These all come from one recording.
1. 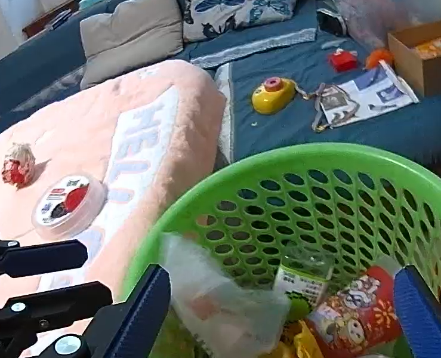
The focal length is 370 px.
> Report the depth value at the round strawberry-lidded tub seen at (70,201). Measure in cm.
37.0 centimetres
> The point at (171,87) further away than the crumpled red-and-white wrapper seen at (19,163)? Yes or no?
yes
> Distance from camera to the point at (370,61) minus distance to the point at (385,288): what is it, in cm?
64.1 centimetres
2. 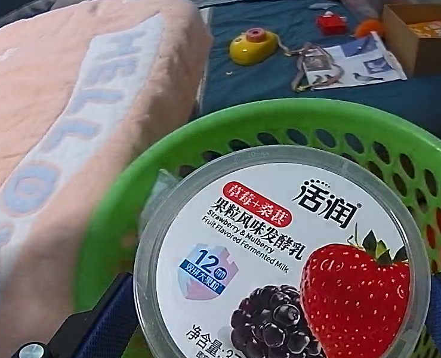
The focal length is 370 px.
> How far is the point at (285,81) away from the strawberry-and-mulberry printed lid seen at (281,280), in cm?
77.7 centimetres
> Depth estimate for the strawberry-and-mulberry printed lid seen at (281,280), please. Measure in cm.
9.8 centimetres
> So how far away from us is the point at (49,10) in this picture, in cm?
172.3 centimetres
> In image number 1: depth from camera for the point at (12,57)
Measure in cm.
198.1 centimetres
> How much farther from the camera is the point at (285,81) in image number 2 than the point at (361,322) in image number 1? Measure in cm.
53.2 centimetres
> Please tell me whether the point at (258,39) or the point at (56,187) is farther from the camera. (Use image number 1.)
the point at (258,39)
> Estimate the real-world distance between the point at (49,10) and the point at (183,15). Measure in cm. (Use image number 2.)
171.6 centimetres
